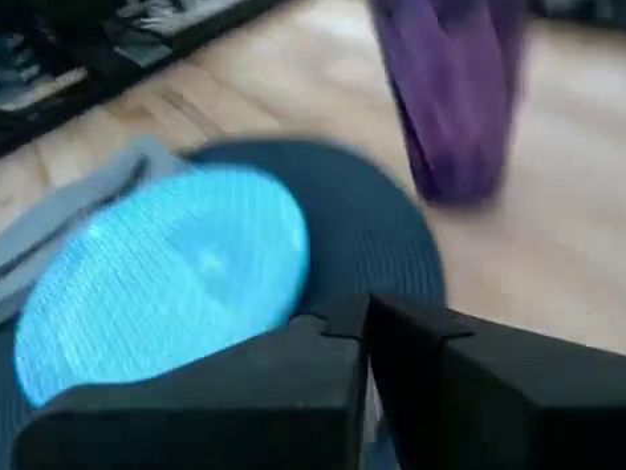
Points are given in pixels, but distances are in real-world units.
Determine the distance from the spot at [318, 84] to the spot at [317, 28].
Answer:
17.1 cm
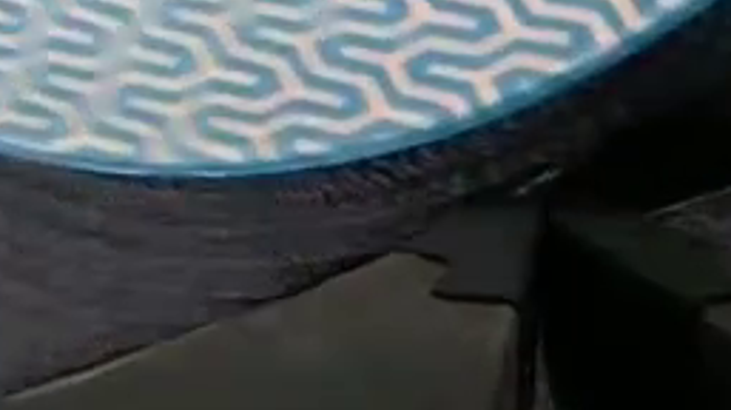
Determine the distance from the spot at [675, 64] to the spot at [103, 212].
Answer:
9.0 cm
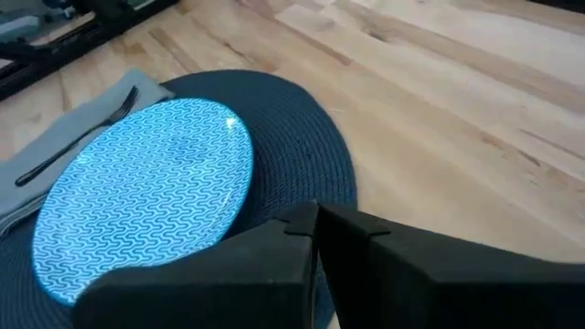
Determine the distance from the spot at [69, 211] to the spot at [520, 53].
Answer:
49.0 cm
